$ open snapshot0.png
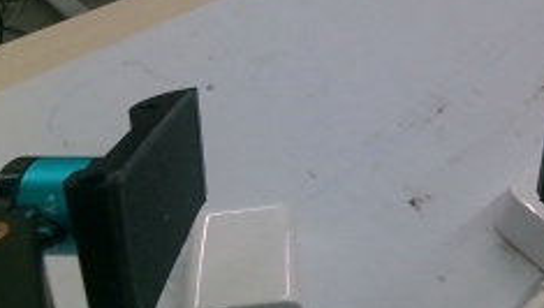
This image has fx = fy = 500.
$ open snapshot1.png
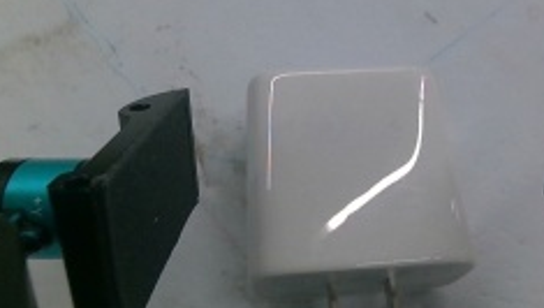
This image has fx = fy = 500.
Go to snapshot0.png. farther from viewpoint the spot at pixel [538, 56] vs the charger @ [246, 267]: spot at pixel [538, 56]
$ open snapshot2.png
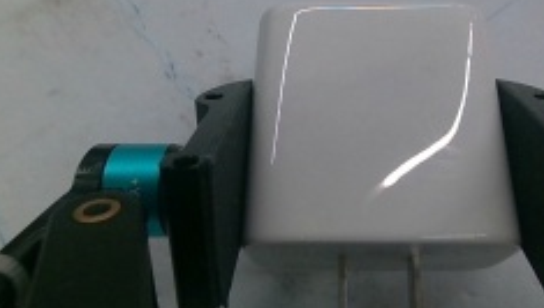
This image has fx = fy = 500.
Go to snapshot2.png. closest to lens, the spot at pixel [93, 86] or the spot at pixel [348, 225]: spot at pixel [348, 225]
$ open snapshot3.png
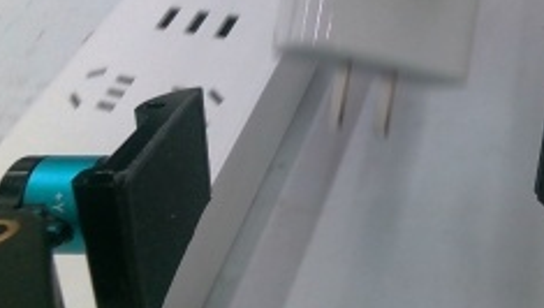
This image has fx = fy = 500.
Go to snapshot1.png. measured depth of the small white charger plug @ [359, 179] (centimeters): 11
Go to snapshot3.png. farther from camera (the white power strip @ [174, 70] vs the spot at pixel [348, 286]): white power strip @ [174, 70]
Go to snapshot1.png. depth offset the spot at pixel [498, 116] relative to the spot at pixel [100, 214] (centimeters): 7
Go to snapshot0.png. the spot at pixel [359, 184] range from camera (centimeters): 27
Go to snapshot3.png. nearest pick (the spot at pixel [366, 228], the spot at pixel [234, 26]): spot at pixel [366, 228]
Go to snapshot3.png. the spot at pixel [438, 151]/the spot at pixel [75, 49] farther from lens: spot at pixel [75, 49]
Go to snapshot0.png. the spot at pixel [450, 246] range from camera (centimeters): 24
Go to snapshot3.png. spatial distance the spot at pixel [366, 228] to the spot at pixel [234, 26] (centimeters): 9
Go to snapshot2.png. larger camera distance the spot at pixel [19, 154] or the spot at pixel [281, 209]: spot at pixel [19, 154]
